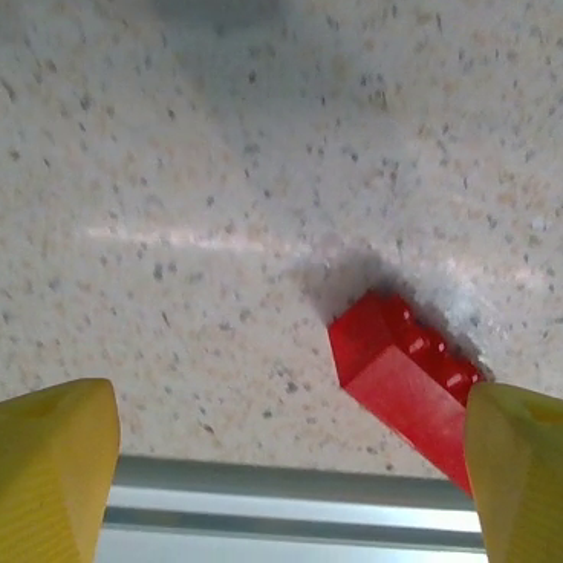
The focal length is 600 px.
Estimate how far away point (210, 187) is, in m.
0.173
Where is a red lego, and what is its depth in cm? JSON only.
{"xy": [398, 370], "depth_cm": 15.9}
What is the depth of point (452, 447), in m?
0.169
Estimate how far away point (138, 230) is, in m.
0.175
